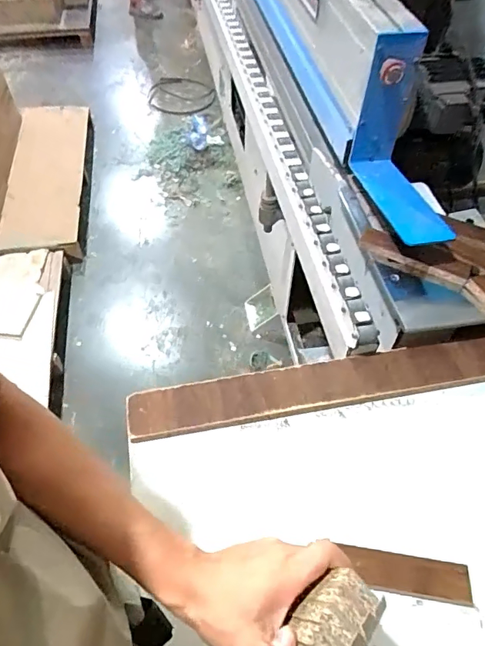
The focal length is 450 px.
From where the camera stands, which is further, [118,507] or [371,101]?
[371,101]

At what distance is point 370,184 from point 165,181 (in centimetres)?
177.6

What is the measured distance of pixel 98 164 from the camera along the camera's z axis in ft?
8.58

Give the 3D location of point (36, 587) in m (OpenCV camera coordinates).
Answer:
(-0.134, 0.173, 0.295)

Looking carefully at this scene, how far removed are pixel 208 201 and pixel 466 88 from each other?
61.74 inches

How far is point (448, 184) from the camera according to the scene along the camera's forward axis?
967mm

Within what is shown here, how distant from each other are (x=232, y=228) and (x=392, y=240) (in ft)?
4.93

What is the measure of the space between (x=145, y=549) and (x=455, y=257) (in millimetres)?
595

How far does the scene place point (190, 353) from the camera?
5.627 feet

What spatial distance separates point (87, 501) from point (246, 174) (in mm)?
2042

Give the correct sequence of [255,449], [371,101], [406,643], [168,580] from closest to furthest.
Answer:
[168,580]
[406,643]
[255,449]
[371,101]

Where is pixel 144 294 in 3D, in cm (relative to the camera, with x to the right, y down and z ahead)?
(-43.5, -12.4, 200.4)

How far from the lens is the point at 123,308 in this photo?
2003mm

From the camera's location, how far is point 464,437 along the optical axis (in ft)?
2.04

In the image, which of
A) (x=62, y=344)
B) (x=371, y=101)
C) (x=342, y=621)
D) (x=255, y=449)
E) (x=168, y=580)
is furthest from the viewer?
(x=62, y=344)

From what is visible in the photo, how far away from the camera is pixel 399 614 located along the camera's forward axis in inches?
19.48

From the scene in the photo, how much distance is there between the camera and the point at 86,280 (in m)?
2.02

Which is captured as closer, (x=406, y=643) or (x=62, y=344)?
(x=406, y=643)

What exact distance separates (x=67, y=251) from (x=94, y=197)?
0.54 metres

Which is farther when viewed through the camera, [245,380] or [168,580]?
[245,380]

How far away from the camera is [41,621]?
28.2 cm

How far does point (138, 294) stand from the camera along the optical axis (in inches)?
79.18

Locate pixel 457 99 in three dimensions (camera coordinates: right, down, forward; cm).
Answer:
(36.2, -37.6, 76.2)
